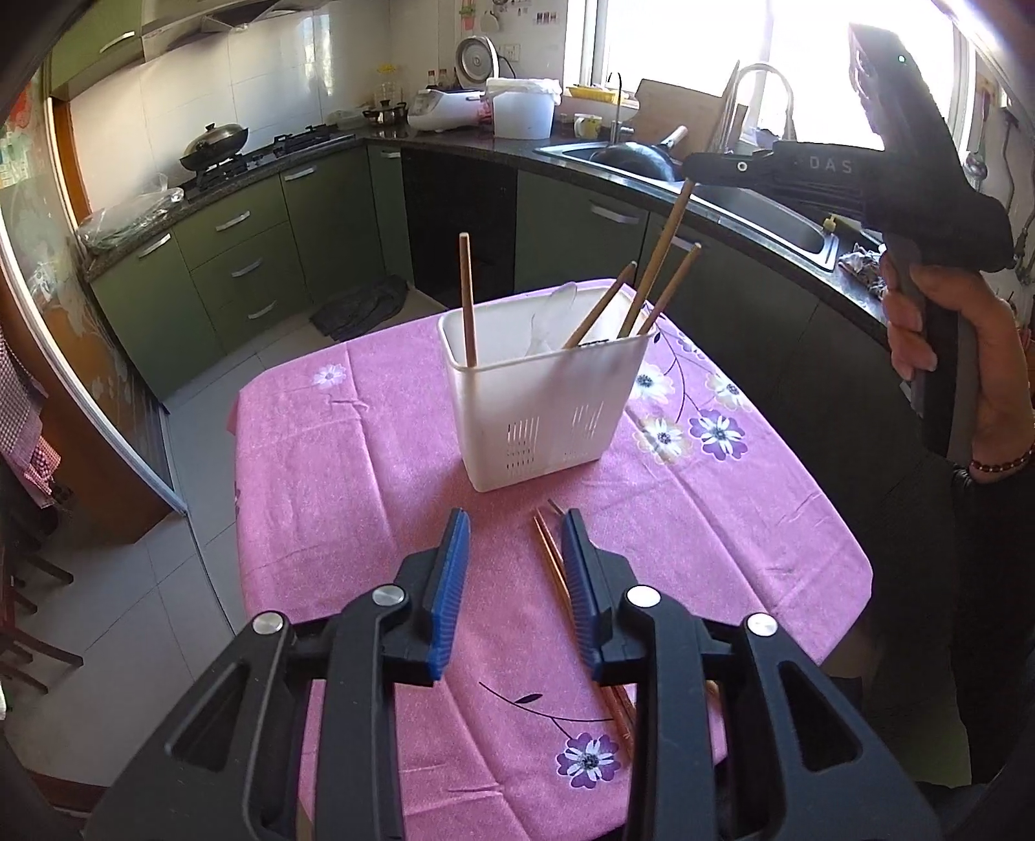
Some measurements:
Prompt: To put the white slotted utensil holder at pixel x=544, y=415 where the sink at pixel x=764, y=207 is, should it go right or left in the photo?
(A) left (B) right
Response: (B) right

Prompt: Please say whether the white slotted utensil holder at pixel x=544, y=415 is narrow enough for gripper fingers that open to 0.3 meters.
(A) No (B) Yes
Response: (B) Yes

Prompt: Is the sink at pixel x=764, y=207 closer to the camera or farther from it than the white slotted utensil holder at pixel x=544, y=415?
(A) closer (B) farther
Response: (B) farther

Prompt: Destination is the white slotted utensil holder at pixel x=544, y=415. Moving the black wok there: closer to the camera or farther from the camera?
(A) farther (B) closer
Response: (B) closer

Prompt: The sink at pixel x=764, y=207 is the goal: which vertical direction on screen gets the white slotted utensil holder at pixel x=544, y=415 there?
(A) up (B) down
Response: (A) up

